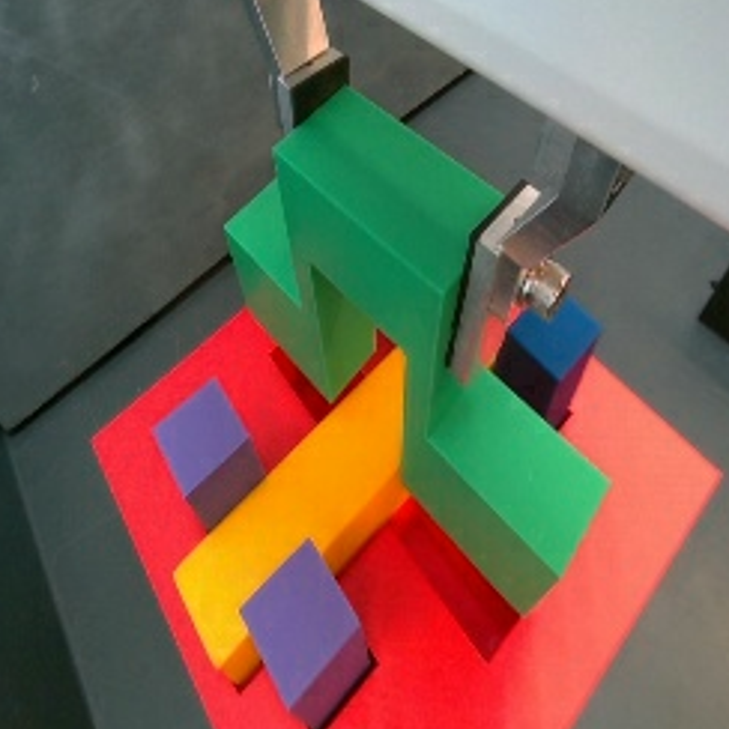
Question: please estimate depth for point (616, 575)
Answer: approx. 0.207 meters

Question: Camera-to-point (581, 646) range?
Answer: approx. 0.195 meters

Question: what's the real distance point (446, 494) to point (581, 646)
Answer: approx. 0.081 meters

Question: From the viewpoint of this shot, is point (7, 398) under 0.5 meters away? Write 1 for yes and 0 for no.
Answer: 1

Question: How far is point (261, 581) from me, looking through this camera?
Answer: approx. 0.188 meters

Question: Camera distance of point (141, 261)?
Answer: approx. 0.350 meters

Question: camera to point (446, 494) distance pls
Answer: approx. 0.178 meters

